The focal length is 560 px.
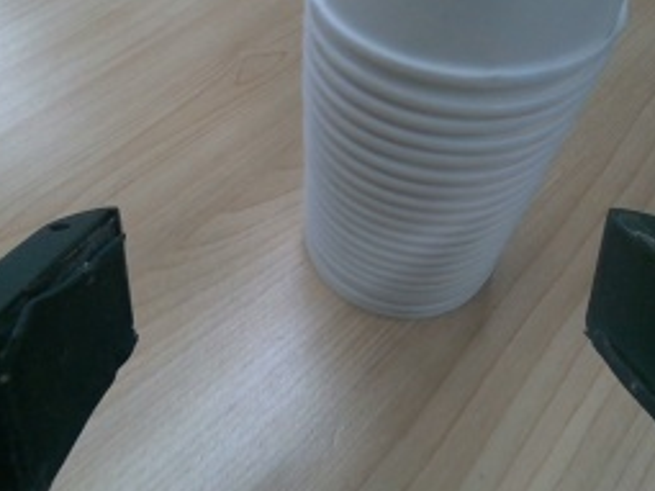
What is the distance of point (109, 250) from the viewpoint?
8.9 cm

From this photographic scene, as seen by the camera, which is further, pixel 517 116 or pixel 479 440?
pixel 479 440

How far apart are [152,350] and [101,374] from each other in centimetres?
10.4

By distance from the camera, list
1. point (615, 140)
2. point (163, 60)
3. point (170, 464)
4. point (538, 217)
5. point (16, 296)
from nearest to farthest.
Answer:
point (16, 296)
point (170, 464)
point (538, 217)
point (615, 140)
point (163, 60)

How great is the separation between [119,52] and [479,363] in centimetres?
21.8

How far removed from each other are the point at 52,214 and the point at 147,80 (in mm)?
81

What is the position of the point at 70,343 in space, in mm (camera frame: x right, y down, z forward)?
(-36, 14, 78)

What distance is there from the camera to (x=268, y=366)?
184 mm

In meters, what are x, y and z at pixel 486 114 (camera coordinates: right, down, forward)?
(0.033, -0.027, 0.116)

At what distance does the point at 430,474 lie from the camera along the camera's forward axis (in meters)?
0.167

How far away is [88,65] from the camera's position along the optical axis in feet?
0.865

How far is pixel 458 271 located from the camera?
0.172 m

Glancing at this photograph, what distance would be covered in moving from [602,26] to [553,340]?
11.3cm

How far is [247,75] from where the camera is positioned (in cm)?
26.2

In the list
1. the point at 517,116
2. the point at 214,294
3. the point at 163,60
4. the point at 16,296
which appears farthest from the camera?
the point at 163,60

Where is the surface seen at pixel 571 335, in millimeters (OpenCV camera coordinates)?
(84, 31, 192)

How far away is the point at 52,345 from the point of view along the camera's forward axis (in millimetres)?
74

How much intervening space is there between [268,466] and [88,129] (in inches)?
6.39

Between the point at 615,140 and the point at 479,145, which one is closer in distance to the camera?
the point at 479,145

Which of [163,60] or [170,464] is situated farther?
[163,60]

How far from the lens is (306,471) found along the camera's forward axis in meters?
0.167

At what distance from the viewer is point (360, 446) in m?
0.171

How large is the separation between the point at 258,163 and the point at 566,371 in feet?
0.461
